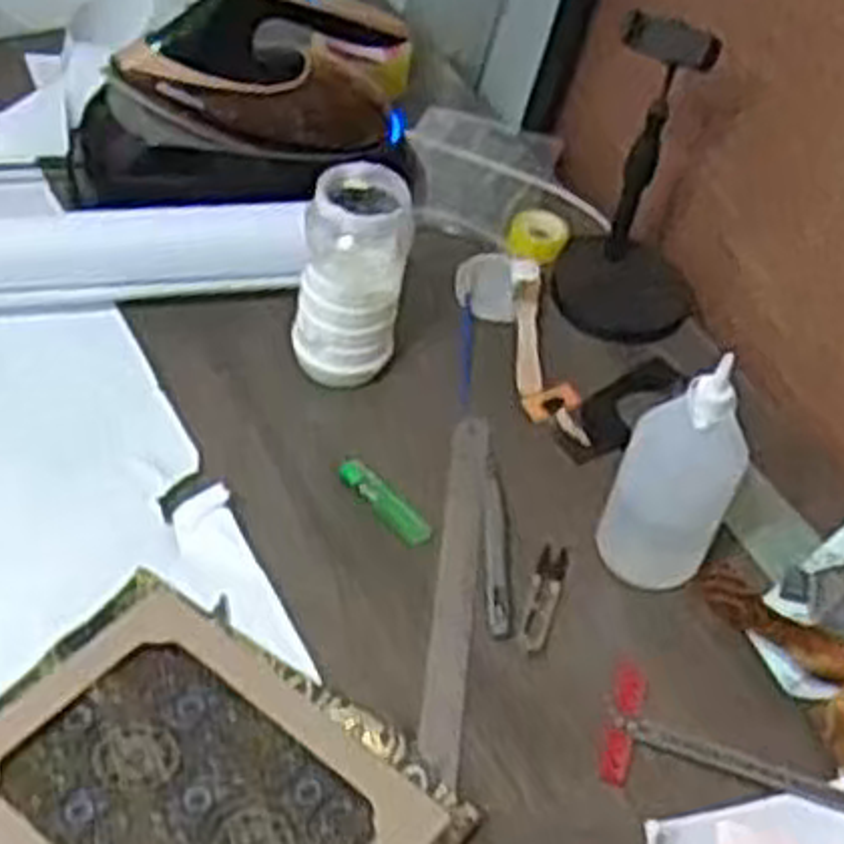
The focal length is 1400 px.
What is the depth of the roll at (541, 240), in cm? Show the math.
Opposite edges: (505, 236), (570, 236)
Physical size across the view ≈ 5.9 cm
Size in the image = 570 - 505 = 65 px
Depth = focal length * physical size / size in the image = 1400 * 5.9 / 65 = 127.1 cm
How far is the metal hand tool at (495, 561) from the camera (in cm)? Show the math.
Opposite edges: (490, 462), (500, 639)
Physical size across the view ≈ 12.9 cm
Size in the image = sqrt((500 - 490)^2 + (639 - 462)^2) = 177 px
Depth = focal length * physical size / size in the image = 1400 * 12.9 / 177 = 102.0 cm
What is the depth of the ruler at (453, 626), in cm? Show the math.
Opposite edges: (475, 417), (437, 774)
Physical size across the view ≈ 25.2 cm
Size in the image = sqrt((475 - 437)^2 + (774 - 417)^2) = 359 px
Depth = focal length * physical size / size in the image = 1400 * 25.2 / 359 = 98.3 cm
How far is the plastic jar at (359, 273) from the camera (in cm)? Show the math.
Opposite edges: (366, 161), (339, 387)
Physical size across the view ≈ 17.4 cm
Size in the image = sqrt((366 - 339)^2 + (387 - 161)^2) = 228 px
Depth = focal length * physical size / size in the image = 1400 * 17.4 / 228 = 106.8 cm
